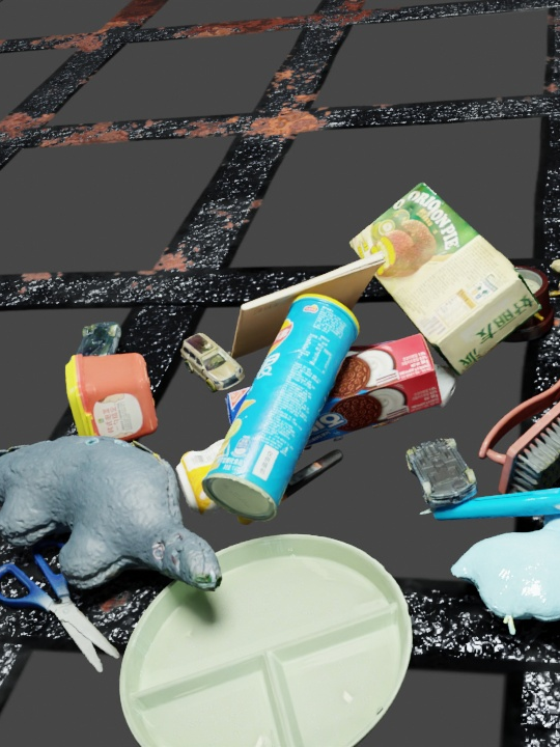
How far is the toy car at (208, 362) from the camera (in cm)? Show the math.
Edges: (184, 339), (235, 385)
Physical size across the line of sight ~ 7.6 cm
Size in pixels = sqrt((235 - 184)**2 + (385 - 339)**2) = 69 px
Focal length ~ 950 px
Depth = focal length * physical size / size in pixels = 950 * 7.6 / 69 = 104.6 cm
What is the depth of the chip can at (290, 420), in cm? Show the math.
Edges: (333, 299), (231, 513)
Physical size across the line of sight ~ 21.7 cm
Size in pixels = sqrt((333 - 231)**2 + (513 - 299)**2) = 237 px
Depth = focal length * physical size / size in pixels = 950 * 21.7 / 237 = 87.0 cm
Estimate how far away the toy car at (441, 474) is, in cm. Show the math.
Edges: (427, 441), (458, 504)
Physical size across the line of sight ~ 6.5 cm
Size in pixels = sqrt((458 - 427)**2 + (504 - 441)**2) = 70 px
Depth = focal length * physical size / size in pixels = 950 * 6.5 / 70 = 88.2 cm
